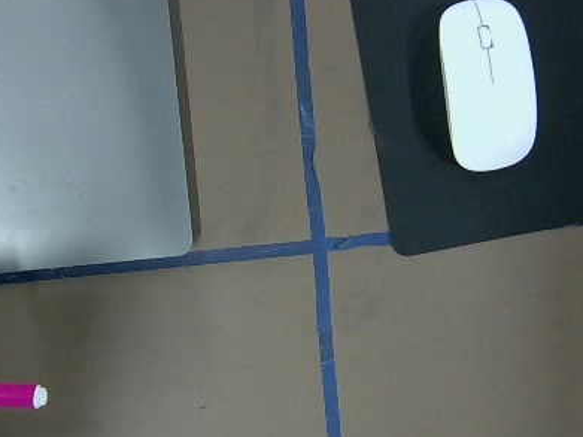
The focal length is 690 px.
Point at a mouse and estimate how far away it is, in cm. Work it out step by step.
Position in the image: (483, 36)
Edge pixels: (445, 90), (533, 78)
Span in pixels = sqrt((533 - 445)^2 + (90 - 78)^2) = 89 px
Actual span ≈ 5.9 cm
Distance = focal length * actual span / span in pixels = 690 * 5.9 / 89 = 45.7 cm
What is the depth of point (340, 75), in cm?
47.7
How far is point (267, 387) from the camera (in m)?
0.505
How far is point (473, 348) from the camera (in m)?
0.502
